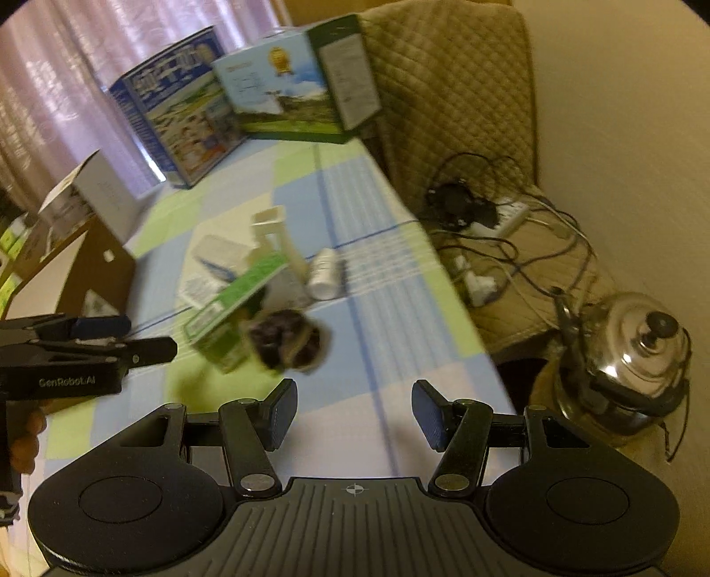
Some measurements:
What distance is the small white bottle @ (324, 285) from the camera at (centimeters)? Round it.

Roughly 31 cm

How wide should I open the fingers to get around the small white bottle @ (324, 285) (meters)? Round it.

Roughly 0.03 m

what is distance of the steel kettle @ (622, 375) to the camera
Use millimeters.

Roughly 331 mm

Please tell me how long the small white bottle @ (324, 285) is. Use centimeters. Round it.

Roughly 5 cm

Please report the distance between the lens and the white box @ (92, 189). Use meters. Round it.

Roughly 0.46 m

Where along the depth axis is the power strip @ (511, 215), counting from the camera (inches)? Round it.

Roughly 28 in

